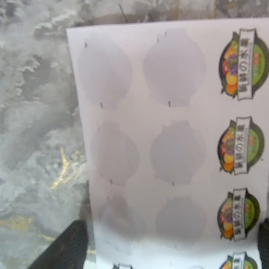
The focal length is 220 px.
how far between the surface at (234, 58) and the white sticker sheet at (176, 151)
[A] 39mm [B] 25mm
A
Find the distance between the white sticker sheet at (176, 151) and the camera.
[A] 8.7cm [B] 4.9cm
A
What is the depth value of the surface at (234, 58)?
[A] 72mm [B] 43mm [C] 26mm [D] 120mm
A
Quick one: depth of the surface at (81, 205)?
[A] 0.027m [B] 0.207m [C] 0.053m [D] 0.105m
D
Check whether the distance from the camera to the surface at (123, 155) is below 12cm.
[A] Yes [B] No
A
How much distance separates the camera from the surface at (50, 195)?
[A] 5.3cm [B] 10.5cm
B
